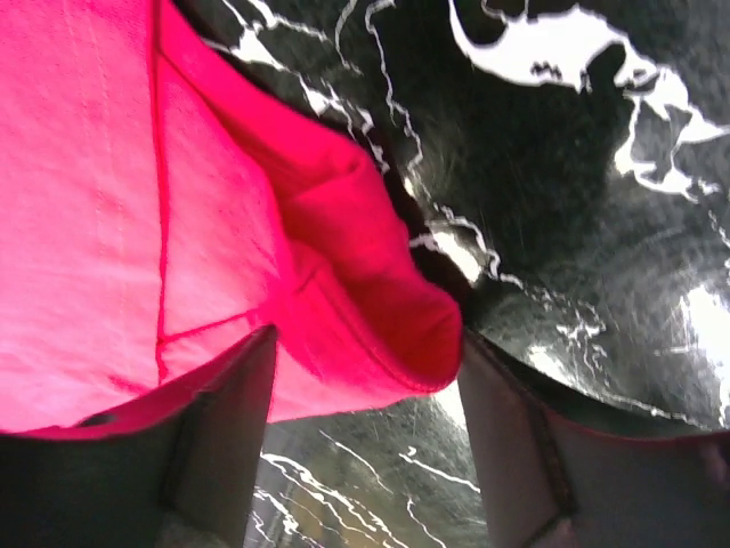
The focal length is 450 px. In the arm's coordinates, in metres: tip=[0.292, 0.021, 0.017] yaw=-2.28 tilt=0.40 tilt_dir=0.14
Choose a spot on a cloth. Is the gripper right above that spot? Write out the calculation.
Cloth: pixel (180, 214)
Spot straight below the gripper: (364, 337)
Error right in the image ~ -0.060 m
Error up in the image ~ 0.037 m
Image right, in the arm's axes = (cos(yaw), sin(yaw)) = (cos(-2.28), sin(-2.28)) = (-0.651, -0.759)
Image up, in the arm's axes = (-sin(yaw), cos(yaw)) = (0.759, -0.651)
Move = error right * image right + error up * image up = -0.060 * (-0.651, -0.759) + 0.037 * (0.759, -0.651) = (0.067, 0.021) m
Goal = tip + move = (0.292, 0.021) + (0.067, 0.021) = (0.359, 0.042) m
Length of the move = sqrt(0.067**2 + 0.021**2) = 0.070 m
Lined up (within 0.02 m)? 0.070 >= 0.02, so no
